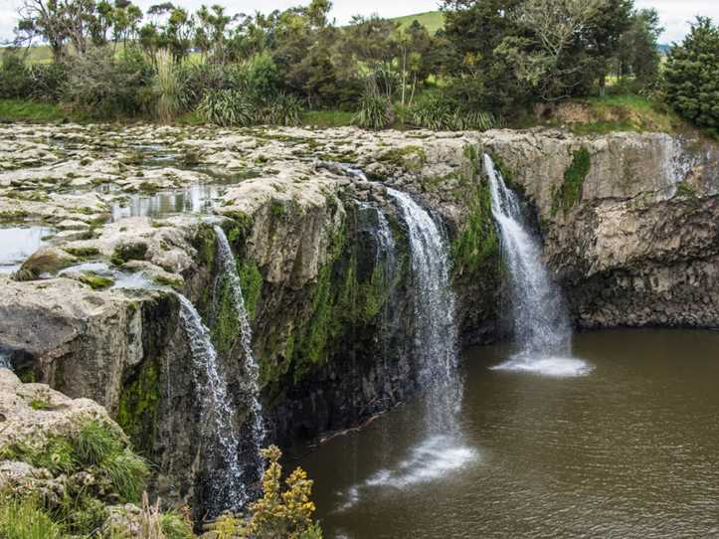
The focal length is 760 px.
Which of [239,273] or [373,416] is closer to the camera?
[239,273]

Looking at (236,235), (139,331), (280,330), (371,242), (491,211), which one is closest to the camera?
(139,331)

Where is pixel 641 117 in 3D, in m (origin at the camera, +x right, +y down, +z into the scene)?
(12.39, -6.66, 33.21)

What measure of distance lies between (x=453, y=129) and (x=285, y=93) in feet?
36.4

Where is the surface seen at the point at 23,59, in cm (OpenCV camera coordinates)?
(-2300, -1440, 5307)

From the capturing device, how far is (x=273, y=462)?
10.2 meters

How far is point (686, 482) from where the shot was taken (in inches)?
713

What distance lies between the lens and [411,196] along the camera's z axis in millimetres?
24368

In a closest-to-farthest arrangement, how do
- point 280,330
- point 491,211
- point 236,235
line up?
point 236,235, point 280,330, point 491,211

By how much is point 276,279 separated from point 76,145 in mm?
16044

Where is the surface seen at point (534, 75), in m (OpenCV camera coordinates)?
(7.99, -8.87, 34.69)

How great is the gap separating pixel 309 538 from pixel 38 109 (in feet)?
137

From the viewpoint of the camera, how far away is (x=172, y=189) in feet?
66.5

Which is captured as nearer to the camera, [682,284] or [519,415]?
[519,415]

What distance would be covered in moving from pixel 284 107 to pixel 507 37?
1229 centimetres

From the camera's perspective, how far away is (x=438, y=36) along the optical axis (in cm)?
4379

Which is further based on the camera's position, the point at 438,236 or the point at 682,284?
the point at 682,284

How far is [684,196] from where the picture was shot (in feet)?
98.5

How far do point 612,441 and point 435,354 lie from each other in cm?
621

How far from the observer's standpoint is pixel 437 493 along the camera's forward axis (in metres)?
17.5

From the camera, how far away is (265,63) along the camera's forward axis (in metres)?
42.5

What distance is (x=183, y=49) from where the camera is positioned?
4964 centimetres

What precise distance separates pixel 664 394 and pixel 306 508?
16.8m
